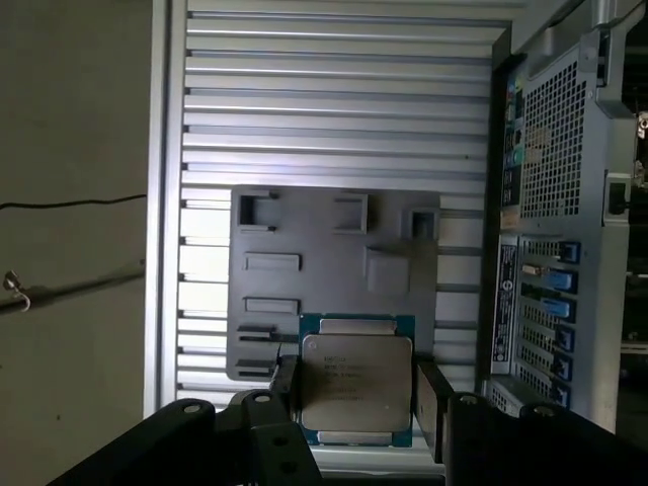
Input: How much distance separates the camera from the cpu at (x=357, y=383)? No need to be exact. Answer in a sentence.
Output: The cpu at (x=357, y=383) appears at a camera distance of 6 in.
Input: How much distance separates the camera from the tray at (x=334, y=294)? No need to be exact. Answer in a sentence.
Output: The tray at (x=334, y=294) appears at a camera distance of 17 in.
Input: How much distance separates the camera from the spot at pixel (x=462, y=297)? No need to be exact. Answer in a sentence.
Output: The spot at pixel (x=462, y=297) appears at a camera distance of 17 in.
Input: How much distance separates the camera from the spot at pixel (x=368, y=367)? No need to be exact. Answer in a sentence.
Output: The spot at pixel (x=368, y=367) appears at a camera distance of 6 in.
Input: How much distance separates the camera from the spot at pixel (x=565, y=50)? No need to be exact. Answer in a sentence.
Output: The spot at pixel (x=565, y=50) appears at a camera distance of 12 in.
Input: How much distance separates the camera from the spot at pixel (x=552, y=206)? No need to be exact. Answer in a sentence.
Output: The spot at pixel (x=552, y=206) appears at a camera distance of 12 in.
